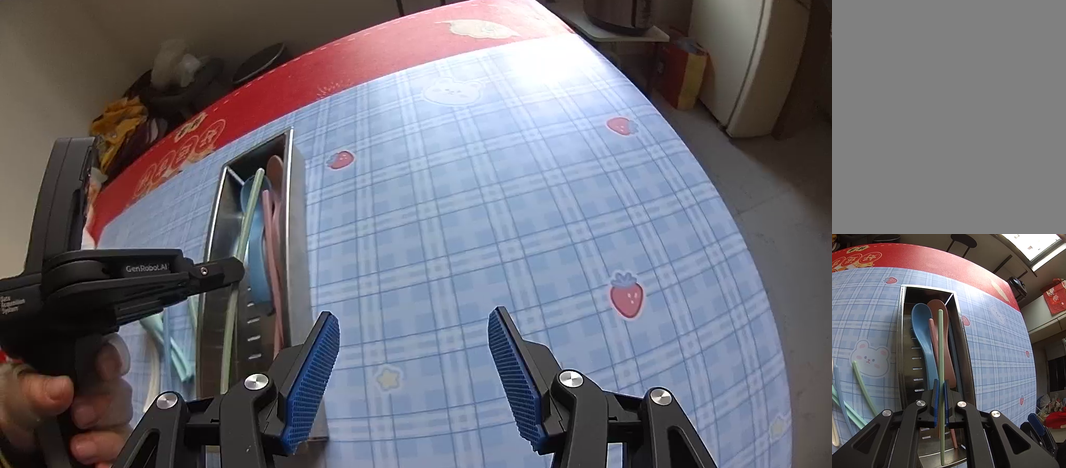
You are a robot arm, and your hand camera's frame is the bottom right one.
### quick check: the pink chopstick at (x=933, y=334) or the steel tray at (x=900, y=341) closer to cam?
The steel tray is the nearer one.

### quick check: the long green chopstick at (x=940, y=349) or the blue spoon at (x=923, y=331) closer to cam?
The long green chopstick is the nearer one.

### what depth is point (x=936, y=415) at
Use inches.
Point (x=936, y=415) sits about 2.7 inches away.

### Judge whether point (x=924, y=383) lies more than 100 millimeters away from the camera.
yes

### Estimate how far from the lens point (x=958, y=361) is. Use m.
Looks like 0.164 meters.

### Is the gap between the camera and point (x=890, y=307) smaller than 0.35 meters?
yes

